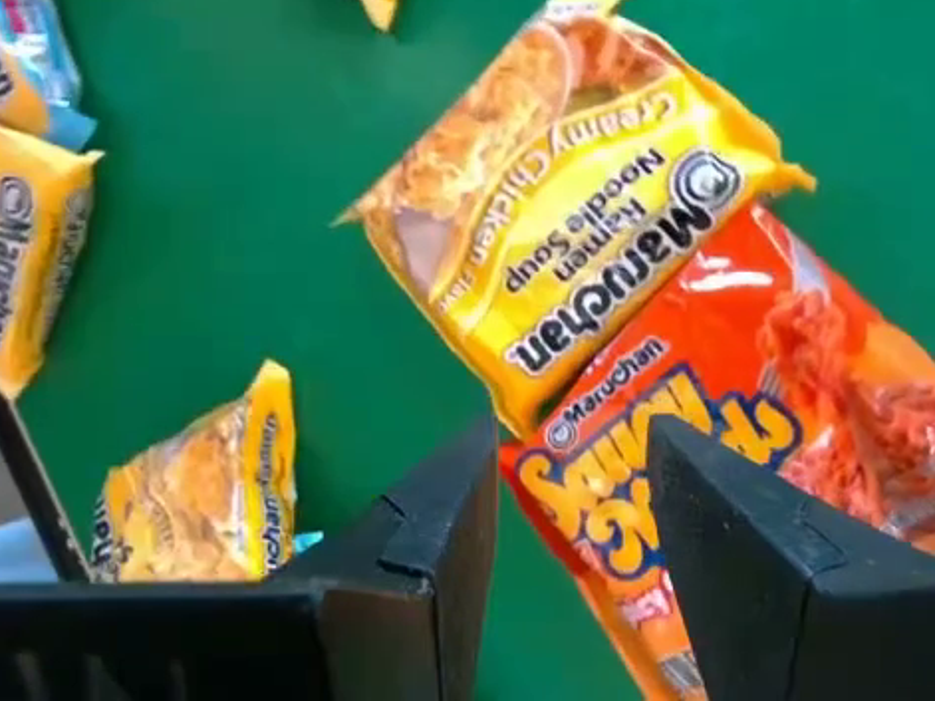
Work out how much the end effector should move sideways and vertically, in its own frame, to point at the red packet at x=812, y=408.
right 8 cm, down 3 cm
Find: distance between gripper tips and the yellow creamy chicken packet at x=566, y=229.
13 cm
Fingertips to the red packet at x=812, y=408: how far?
12 cm
